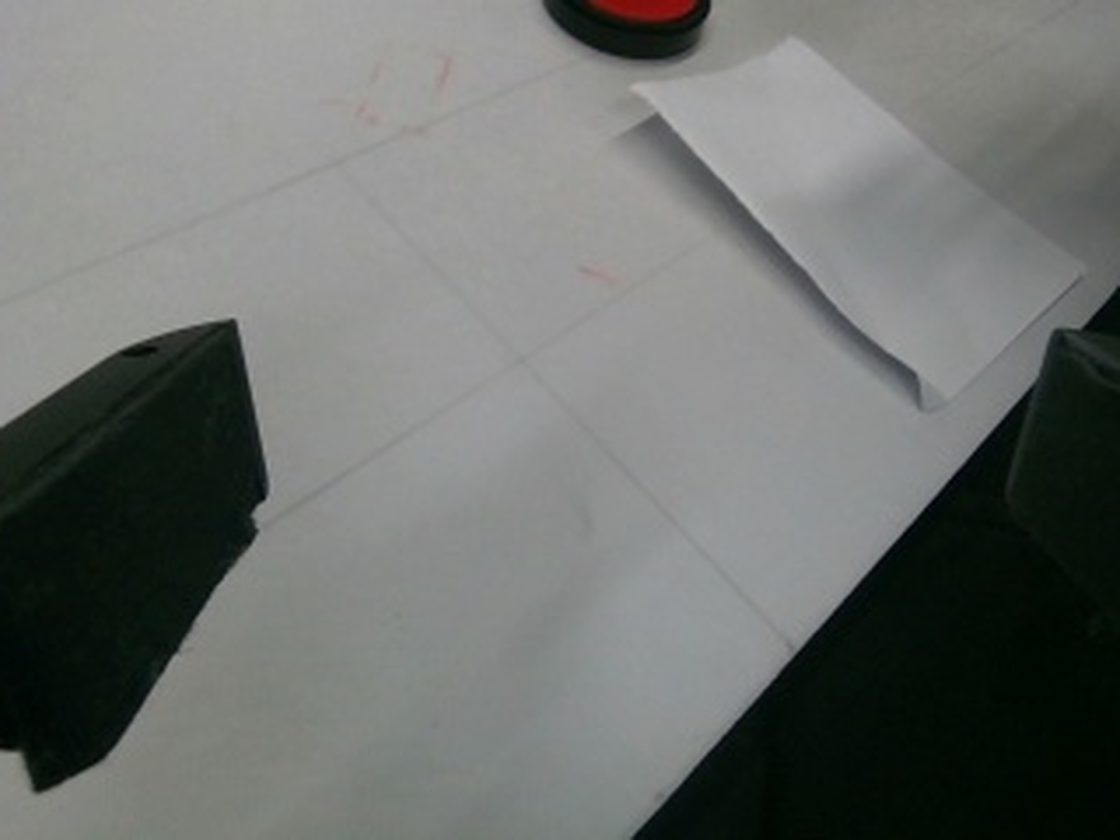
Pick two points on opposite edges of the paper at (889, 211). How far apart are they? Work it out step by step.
Physical size ≈ 15.0 cm
Edge pixels: (748, 61), (1009, 339)
Apparent size = sqrt((1009 - 748)^2 + (339 - 61)^2) = 381 px
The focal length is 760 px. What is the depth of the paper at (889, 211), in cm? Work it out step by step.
Distance = focal length * physical size / apparent size = 760 * 15.0 / 381 = 29.9 cm
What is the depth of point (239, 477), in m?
0.082
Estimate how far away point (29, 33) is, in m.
0.241
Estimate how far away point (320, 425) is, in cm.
19.7
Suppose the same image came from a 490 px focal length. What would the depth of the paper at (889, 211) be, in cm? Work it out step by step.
Distance = focal length * physical size / apparent size = 490 * 15.0 / 381 = 19.3 cm
